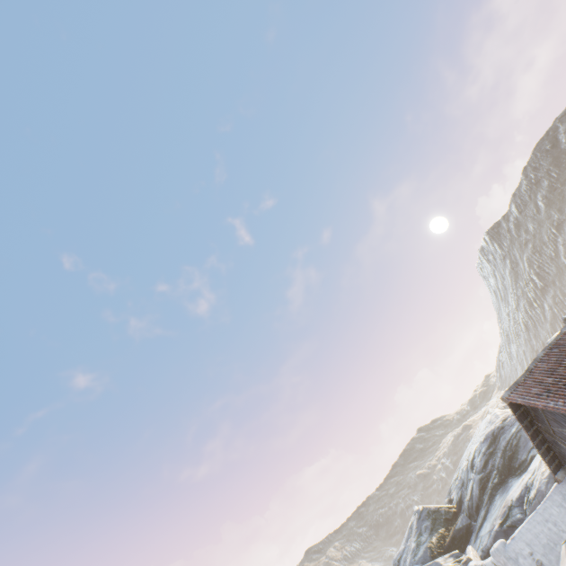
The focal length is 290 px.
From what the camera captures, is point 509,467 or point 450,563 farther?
point 509,467

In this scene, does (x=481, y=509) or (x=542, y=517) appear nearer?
(x=542, y=517)

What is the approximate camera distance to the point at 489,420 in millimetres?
28596

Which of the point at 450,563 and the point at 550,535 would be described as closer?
the point at 550,535

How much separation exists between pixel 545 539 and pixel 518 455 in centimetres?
1397

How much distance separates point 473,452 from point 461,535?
7.13 metres

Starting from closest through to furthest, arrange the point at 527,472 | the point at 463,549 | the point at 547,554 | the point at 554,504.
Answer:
the point at 547,554
the point at 554,504
the point at 527,472
the point at 463,549

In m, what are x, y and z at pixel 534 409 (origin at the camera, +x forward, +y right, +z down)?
(12.22, 10.66, 5.35)

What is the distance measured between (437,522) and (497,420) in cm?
1056

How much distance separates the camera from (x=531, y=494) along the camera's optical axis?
1660 cm

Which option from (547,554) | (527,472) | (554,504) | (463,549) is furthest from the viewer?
(463,549)

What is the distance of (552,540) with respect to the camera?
460 inches

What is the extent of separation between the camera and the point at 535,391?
11.8m

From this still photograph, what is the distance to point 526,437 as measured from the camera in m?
23.0

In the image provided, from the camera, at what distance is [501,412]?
27.7m

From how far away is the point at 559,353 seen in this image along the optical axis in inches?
507

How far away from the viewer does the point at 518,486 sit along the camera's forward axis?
19573 mm

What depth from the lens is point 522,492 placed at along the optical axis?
61.3 feet

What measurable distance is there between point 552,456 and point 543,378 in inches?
143

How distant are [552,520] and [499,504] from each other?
11.7 metres

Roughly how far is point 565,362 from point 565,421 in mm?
2416

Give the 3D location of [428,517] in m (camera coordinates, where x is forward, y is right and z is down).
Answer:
(25.35, 12.86, 20.57)

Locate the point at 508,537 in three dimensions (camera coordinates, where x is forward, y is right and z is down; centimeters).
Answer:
(1801, 1406, 1589)
